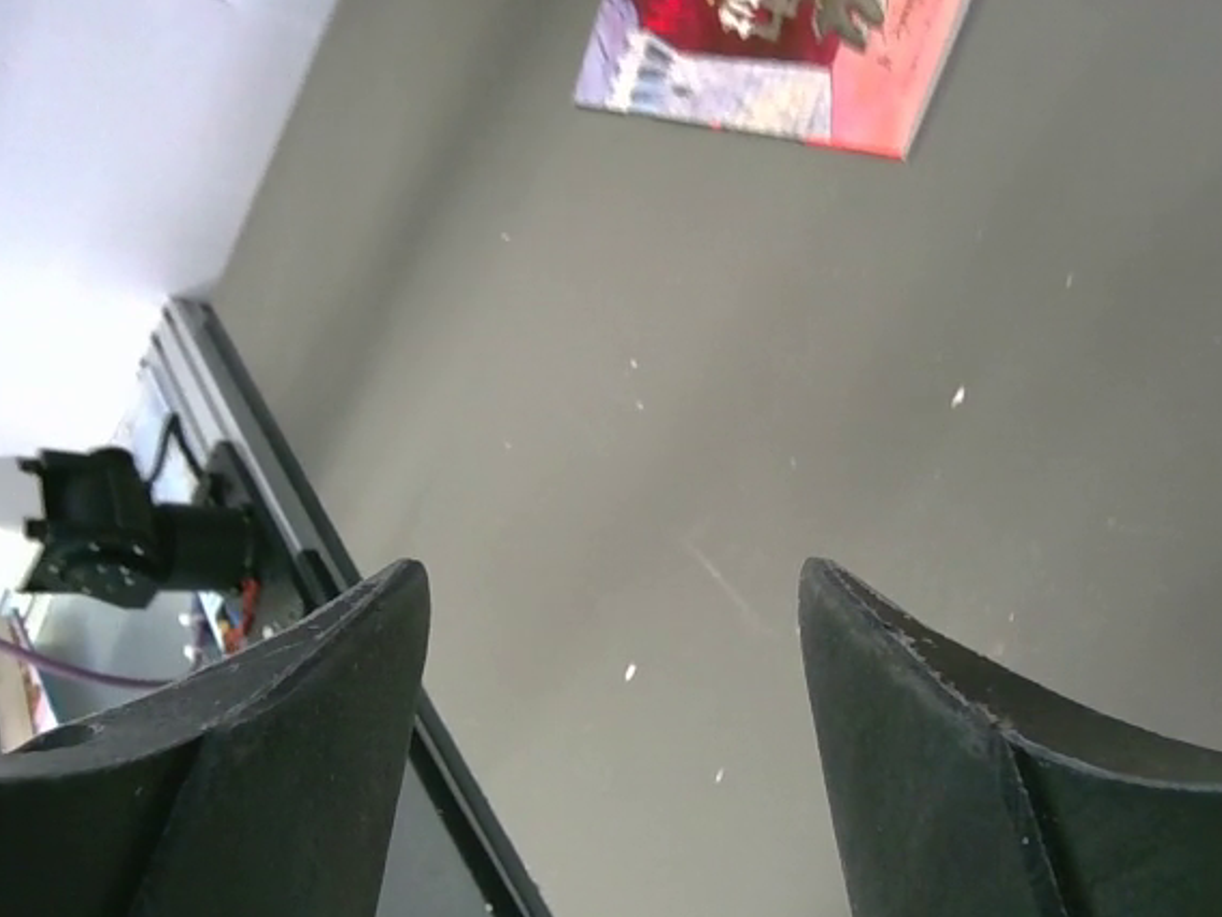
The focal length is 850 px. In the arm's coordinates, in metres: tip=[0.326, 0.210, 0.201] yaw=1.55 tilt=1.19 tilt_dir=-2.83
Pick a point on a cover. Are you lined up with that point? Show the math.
Cover: pixel (814, 41)
Going straight down, the gripper lands at: (952, 604)
Error right in the picture ~ -0.036 m
Error up in the picture ~ 0.231 m
Picture right, in the arm's axes = (cos(yaw), sin(yaw)) = (cos(1.55), sin(1.55)) = (0.021, 1.000)
Picture up, in the arm's axes = (-sin(yaw), cos(yaw)) = (-1.000, 0.021)
Move = error right * picture right + error up * picture up = -0.036 * (0.021, 1.000) + 0.231 * (-1.000, 0.021) = (-0.232, -0.031) m
New position = tip + move = (0.326, 0.210) + (-0.232, -0.031) = (0.094, 0.179) m
Length of the move = sqrt((-0.232)**2 + (-0.031)**2) = 0.234 m
Lined up (within 0.02 m)? 0.234 >= 0.02, so no
